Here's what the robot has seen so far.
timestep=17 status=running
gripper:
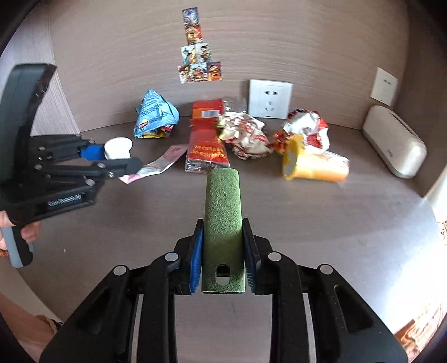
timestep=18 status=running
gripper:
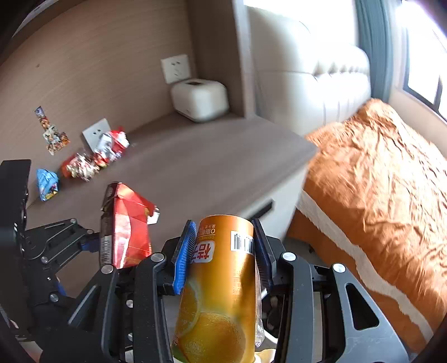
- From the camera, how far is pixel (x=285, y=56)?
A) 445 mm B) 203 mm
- A) 445 mm
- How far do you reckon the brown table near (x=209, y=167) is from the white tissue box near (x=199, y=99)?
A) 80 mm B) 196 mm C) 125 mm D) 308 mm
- B) 196 mm
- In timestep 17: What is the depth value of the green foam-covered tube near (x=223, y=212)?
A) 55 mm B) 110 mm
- B) 110 mm
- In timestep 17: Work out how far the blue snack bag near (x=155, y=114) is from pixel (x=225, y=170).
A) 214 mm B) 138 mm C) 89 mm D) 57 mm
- A) 214 mm
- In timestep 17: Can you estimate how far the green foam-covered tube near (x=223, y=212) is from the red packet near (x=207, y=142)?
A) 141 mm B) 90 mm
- A) 141 mm
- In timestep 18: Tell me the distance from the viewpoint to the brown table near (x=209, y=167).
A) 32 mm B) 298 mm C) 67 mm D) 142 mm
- B) 298 mm
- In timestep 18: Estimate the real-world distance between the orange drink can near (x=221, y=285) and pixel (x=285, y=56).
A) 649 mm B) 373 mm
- A) 649 mm
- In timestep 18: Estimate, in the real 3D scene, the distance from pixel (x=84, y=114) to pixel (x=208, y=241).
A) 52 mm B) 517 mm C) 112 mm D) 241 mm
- B) 517 mm
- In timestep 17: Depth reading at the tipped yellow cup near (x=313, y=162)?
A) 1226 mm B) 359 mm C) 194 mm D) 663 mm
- C) 194 mm
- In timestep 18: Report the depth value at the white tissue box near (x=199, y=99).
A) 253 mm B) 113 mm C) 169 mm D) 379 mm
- D) 379 mm
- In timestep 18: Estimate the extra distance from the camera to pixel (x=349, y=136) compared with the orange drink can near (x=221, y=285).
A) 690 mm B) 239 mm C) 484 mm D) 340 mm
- A) 690 mm
